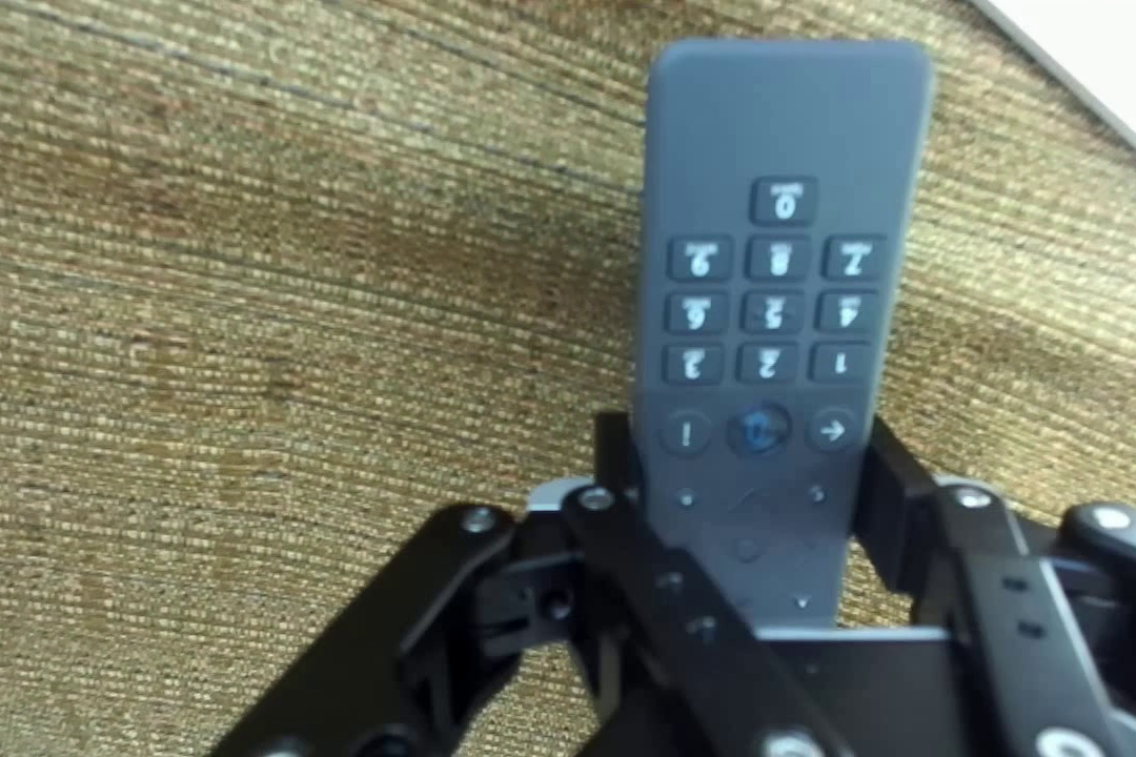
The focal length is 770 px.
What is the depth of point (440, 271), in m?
0.166
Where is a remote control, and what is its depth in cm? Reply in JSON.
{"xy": [783, 117], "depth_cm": 12.0}
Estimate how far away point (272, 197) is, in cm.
15.6
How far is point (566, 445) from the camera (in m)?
0.185
